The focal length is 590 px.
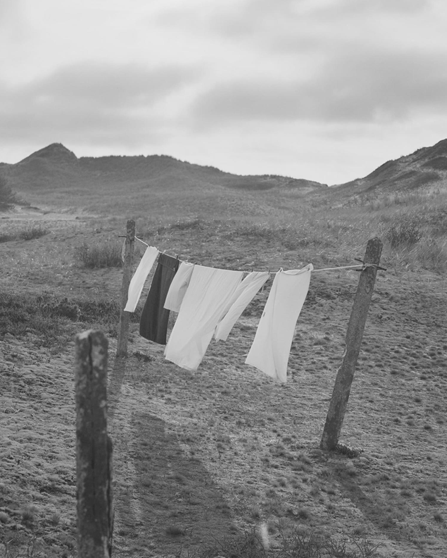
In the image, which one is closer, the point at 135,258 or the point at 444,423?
the point at 444,423

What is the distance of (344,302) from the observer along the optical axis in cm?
1465

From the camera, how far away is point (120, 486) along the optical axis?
591 cm

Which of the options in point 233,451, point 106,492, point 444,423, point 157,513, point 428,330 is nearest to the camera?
point 106,492

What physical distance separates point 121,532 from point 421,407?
6128mm

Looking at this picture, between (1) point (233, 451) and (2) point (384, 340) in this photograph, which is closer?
(1) point (233, 451)

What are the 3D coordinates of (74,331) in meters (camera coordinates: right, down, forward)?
(-2.79, 0.98, 11.06)

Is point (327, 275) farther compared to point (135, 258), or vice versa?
point (135, 258)

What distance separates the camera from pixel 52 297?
43.7 ft

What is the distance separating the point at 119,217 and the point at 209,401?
29.6 m

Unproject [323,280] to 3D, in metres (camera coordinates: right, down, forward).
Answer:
(2.69, 0.04, 15.88)

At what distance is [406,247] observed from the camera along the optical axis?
19.1m

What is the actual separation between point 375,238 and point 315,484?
9.76 ft

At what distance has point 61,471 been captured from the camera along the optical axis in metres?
5.87

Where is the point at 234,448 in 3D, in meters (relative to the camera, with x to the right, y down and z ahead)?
(0.14, 2.12, 7.36)

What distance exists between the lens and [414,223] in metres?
23.6

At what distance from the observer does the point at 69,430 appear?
22.7 ft

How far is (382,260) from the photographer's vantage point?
18.1 metres

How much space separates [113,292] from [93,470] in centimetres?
1216

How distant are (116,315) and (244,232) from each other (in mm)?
9410

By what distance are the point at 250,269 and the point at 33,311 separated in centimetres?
677

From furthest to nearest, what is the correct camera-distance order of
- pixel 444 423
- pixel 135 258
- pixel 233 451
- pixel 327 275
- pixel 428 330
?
pixel 135 258, pixel 327 275, pixel 428 330, pixel 444 423, pixel 233 451

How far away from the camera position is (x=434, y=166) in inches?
2152
